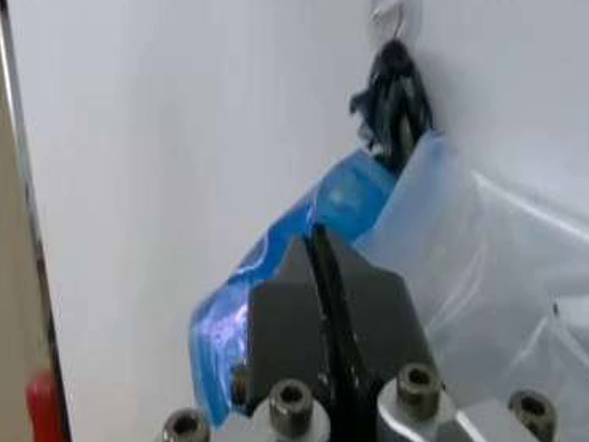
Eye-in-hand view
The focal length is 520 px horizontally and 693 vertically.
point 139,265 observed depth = 0.629 metres.
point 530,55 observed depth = 0.280 metres.
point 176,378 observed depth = 0.586 metres.
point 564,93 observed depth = 0.270 metres.
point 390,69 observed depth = 0.320 metres.
